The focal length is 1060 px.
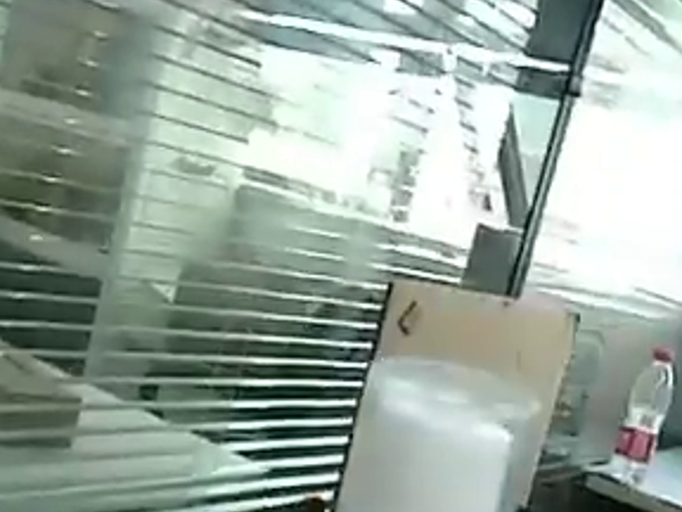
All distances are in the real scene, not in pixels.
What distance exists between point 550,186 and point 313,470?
468 mm

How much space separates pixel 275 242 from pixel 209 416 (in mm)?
169

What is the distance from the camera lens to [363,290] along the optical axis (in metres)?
1.089

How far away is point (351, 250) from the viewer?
1063mm

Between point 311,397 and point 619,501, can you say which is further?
point 619,501

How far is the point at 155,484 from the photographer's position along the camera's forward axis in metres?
0.951

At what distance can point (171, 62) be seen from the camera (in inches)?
33.46

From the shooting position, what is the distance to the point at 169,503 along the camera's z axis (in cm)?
96.7

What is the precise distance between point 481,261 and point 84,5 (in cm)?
60.0

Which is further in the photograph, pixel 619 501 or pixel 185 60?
pixel 619 501

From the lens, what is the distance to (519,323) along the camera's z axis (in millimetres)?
1134

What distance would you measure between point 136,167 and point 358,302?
1.047ft

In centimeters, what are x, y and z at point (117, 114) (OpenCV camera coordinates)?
(-16.4, -10.3, 82.4)

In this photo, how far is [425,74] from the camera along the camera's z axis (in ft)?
3.533

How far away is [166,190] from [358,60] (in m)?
0.237

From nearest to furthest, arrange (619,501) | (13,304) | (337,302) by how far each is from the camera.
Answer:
(13,304)
(337,302)
(619,501)

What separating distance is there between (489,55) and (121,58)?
0.461 meters

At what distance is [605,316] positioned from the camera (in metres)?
1.495

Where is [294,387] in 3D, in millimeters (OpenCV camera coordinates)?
(-46, 130, 1053)

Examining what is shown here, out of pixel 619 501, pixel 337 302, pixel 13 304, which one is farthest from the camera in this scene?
pixel 619 501

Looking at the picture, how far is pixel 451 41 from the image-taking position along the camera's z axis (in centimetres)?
109.3

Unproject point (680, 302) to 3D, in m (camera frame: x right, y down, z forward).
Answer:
(0.547, 0.072, 1.680)

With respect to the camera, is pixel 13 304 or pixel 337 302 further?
pixel 337 302
